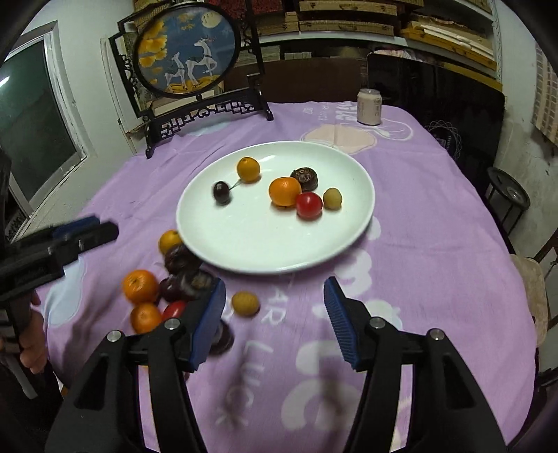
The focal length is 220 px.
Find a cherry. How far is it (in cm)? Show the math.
Position in the image: (221, 192)
Opposite edges: (220, 181), (223, 205)
Size in pixels = √((223 - 220)² + (205 - 181)²) = 24 px
Real size ≈ 3.4 cm
Distance = focal length · real size / size in pixels = 220 · 3.4 / 24 = 31.2 cm
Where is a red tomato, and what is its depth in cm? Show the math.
Position in the image: (308, 205)
Opposite edges: (309, 191), (309, 221)
Size in pixels = 221 - 191 = 30 px
Real size ≈ 3.5 cm
Distance = focal length · real size / size in pixels = 220 · 3.5 / 30 = 25.7 cm
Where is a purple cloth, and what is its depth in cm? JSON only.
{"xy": [435, 244], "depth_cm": 20.5}
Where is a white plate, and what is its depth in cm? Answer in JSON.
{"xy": [216, 250], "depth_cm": 24.1}
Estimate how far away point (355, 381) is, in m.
0.13
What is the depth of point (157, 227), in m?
0.29
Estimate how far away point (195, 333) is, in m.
0.07
